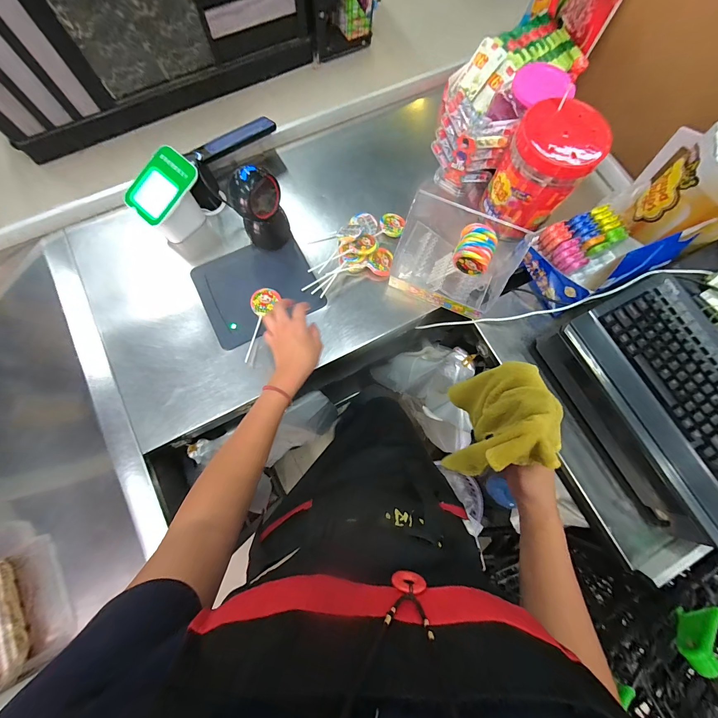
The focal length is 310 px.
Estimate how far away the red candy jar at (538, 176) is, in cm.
60.1
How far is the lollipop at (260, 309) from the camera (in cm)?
62.9
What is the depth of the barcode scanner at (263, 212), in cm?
61.3
